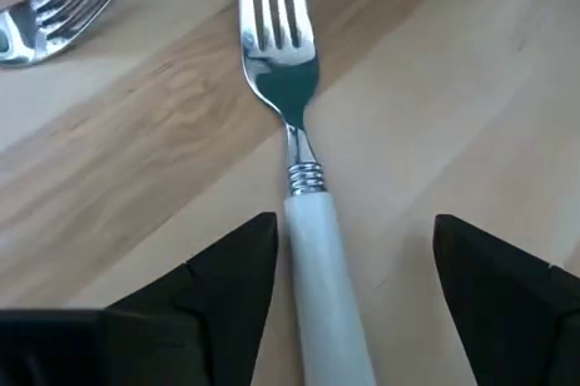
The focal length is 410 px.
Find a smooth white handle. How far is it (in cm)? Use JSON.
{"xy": [336, 360], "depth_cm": 9.4}
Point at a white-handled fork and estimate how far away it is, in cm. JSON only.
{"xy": [281, 58], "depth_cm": 12.7}
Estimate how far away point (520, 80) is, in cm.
13.5
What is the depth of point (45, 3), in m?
0.121
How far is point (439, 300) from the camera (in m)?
0.106
